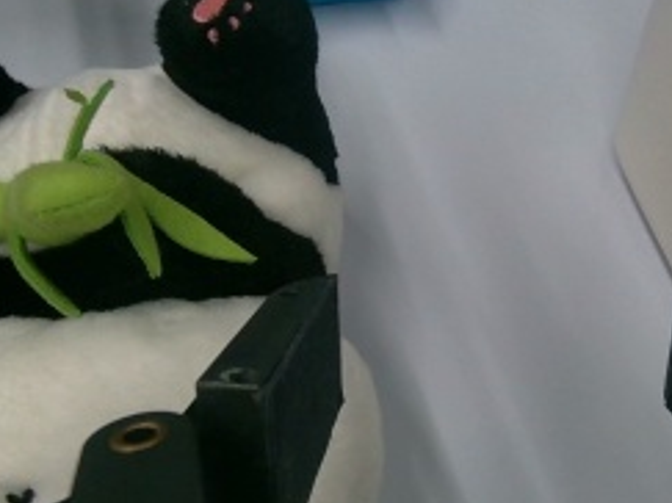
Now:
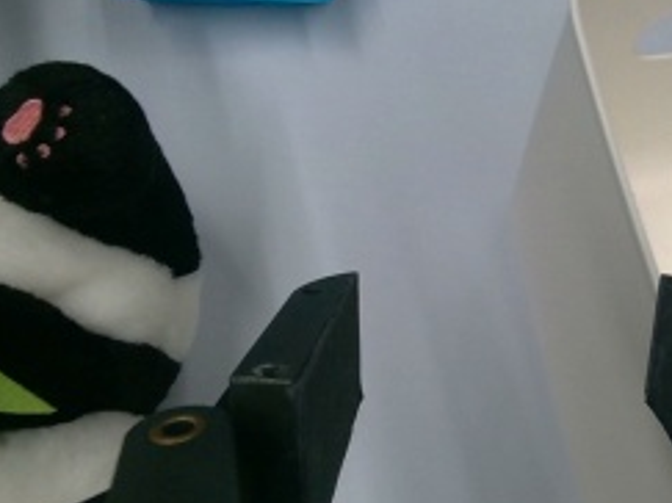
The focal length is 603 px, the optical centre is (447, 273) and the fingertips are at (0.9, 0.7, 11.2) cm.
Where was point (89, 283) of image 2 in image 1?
[261, 170]
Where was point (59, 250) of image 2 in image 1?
[232, 141]
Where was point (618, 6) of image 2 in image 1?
out of view
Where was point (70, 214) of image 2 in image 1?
[244, 103]
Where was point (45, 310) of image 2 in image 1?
[229, 188]
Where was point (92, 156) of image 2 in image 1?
[277, 24]
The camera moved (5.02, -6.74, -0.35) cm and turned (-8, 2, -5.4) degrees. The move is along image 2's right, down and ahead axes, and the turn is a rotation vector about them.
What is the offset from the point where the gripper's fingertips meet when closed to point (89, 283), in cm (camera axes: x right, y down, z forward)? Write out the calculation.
Match in image 1: (261, 170)
Lens distortion: small
Corrected for the turn = (261, 170) rotated by (8, -2, 5.4) degrees = (245, 60)
Shift in y = 60 − 283 = -223 px
Pixels from centre = 60 − 273 = -213 px
Depth = (focal length × move down − pixels from centre × move ahead) / shift = (603 × (-6.74) − (-213) × (-0.35)) / (-223) = (-4064.22 − 74.55) / (-223) = -4138.77 / (-223) = 18.6 cm
Right of the camera = (x − centre x) × depth / focal length = (89 − 447) × 18.6 / 603 = -11.0 cm
Down from the camera = (y − centre y) × depth / focal length = (283 − 273) × 18.6 / 603 = 0.3 cm
From the fingertips = (right, down, depth) − fingertips = (-11.0, 0.3, 18.6) − (0.9, 0.7, 11.2) = (-11.9, -0.4, 7.4) cm
Between the fingers? no
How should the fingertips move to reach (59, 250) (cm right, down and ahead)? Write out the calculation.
Match in image 1: (232, 141)
Lens distortion: small
Corrected for the turn = (232, 141) rotated by (8, -2, 5.4) degrees = (216, 25)
Shift in y = 25 − 250 = -225 px
Pixels from centre = 25 − 273 = -248 px
Depth = (focal length × move down − pixels from centre × move ahead) / shift = (603 × (-6.74) − (-248) × (-0.35)) / (-225) = (-4064.22 − 86.8) / (-225) = -4151.02 / (-225) = 18.4 cm
Right of the camera ≈ -12.0 cm
Down from the camera ≈ -0.7 cm
From the fingertips = (right, down, depth) − fingertips = (-12.0, -0.7, 18.4) − (0.9, 0.7, 11.2) = (-12.9, -1.4, 7.2) cm
Between the fingers? no
